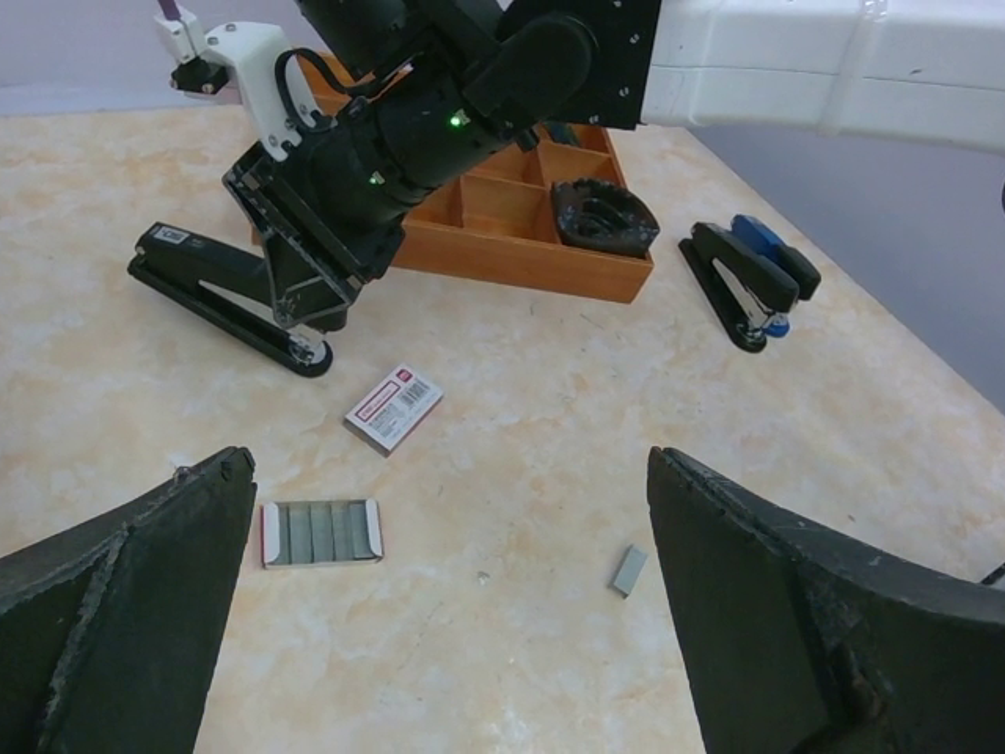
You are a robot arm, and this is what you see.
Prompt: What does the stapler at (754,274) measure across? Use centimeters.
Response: 9.0

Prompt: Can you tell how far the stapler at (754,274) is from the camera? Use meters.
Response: 0.624

